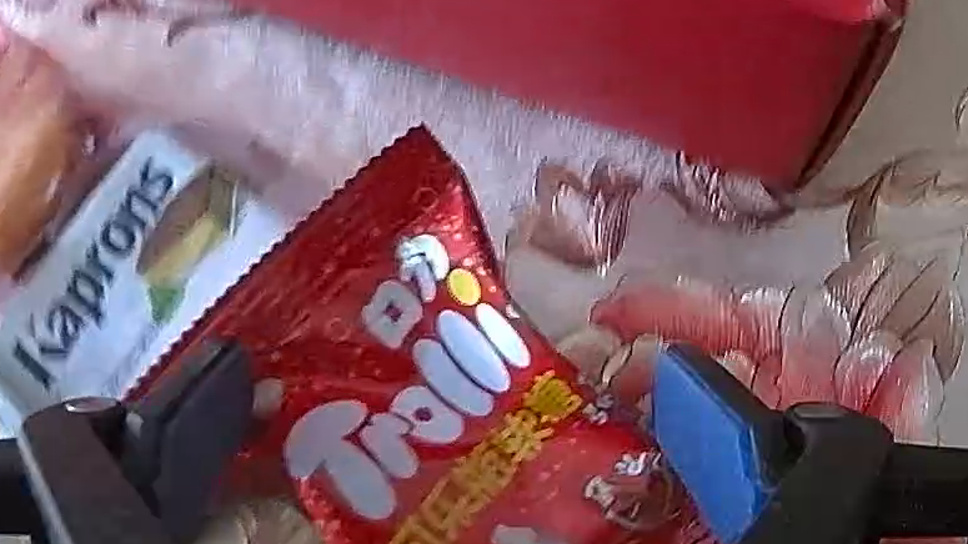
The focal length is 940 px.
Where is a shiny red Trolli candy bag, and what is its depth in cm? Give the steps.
Location: (465, 479)
Endpoints: (324, 534), (562, 357)
Size in pixels = √((562 - 324)² + (534 - 357)²) = 297 px
True size ≈ 4.8 cm
Depth = focal length · true size / size in pixels = 940 · 4.8 / 297 = 15.2 cm
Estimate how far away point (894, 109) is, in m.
0.187
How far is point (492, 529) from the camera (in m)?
0.133
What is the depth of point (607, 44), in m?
0.160
